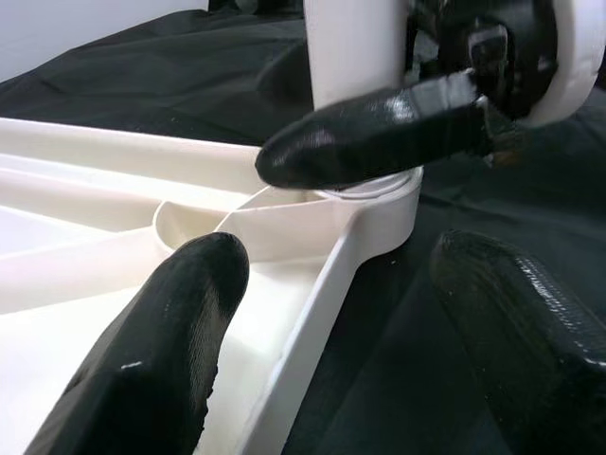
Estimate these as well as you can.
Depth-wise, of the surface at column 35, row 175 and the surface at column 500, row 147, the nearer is the surface at column 500, row 147.
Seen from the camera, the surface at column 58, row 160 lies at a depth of 22.8 centimetres.
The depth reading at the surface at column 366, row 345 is 13.4 centimetres.
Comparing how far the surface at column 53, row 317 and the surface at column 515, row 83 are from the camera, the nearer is the surface at column 515, row 83.
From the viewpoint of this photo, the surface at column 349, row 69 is 12.2 centimetres away.
